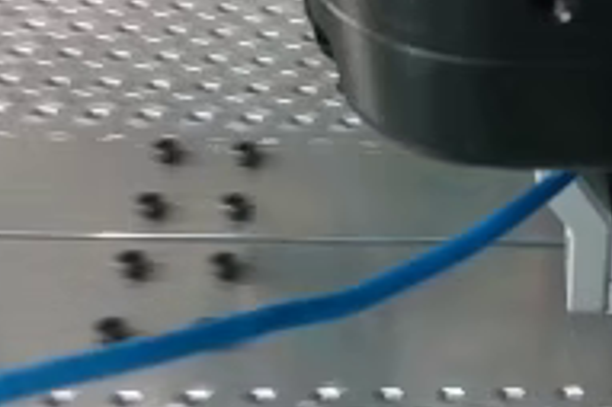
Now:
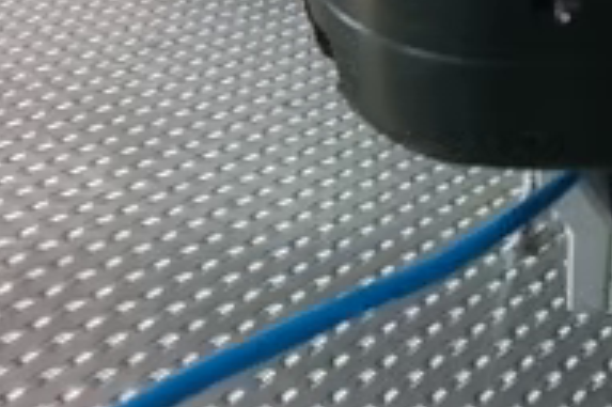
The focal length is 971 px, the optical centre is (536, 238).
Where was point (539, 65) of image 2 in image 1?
on the gripper
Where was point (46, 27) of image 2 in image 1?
out of view
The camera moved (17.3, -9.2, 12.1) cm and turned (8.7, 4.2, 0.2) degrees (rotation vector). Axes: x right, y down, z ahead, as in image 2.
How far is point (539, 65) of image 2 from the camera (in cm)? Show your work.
Match in image 1: it moves with the camera, so can't triangulate
Depth by eye ≈ 8.2 cm
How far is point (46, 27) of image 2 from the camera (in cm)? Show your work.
Match in image 1: out of view, so can't triangulate
Depth by eye ≈ 59.4 cm
